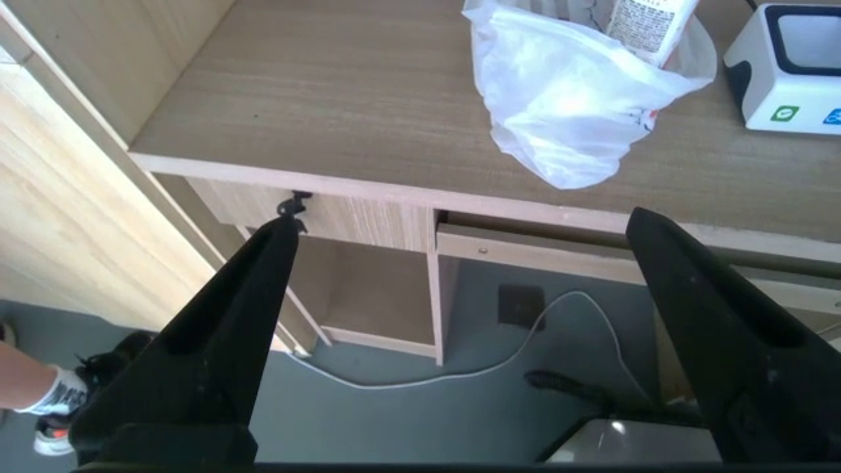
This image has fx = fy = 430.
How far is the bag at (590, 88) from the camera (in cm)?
33.7
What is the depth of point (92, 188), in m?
0.49
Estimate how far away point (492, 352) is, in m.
1.02
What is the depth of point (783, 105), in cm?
38.3
